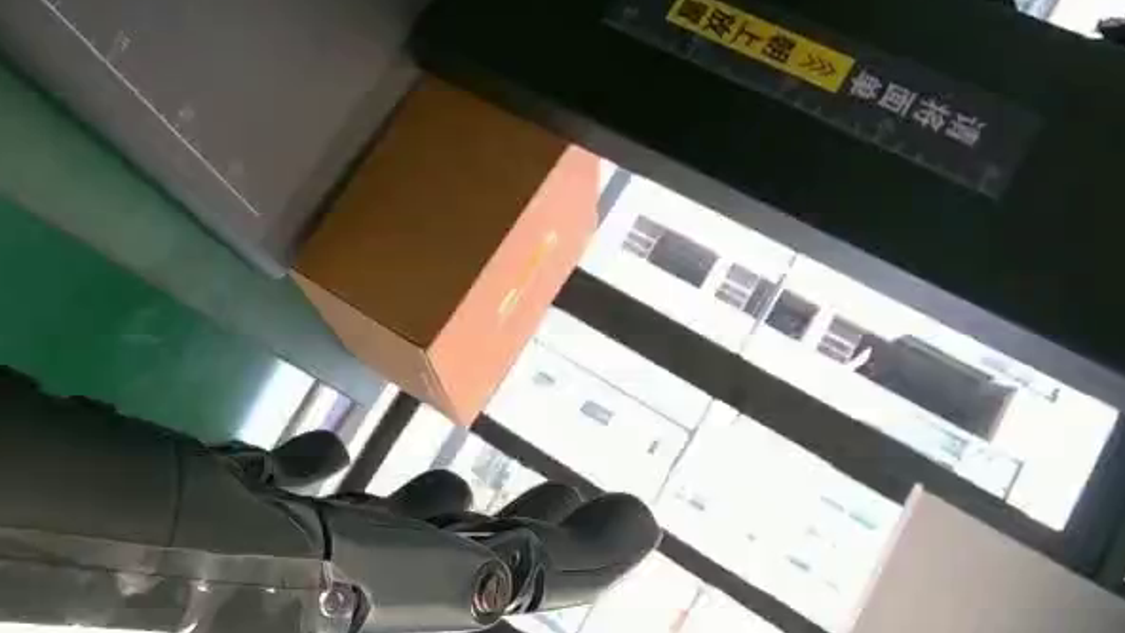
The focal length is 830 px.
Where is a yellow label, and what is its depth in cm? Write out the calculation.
Position in the image: (762, 40)
Opposite edges: (675, 2), (845, 76)
Size in the image = √((845 − 675)² + (76 − 2)²) = 185 px
Real size ≈ 9.3 cm
Distance = focal length × real size ÷ size in the image = 830 × 9.3 ÷ 185 = 41.7 cm
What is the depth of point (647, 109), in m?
0.420
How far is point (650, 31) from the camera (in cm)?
43.0
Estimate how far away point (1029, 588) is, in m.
2.147
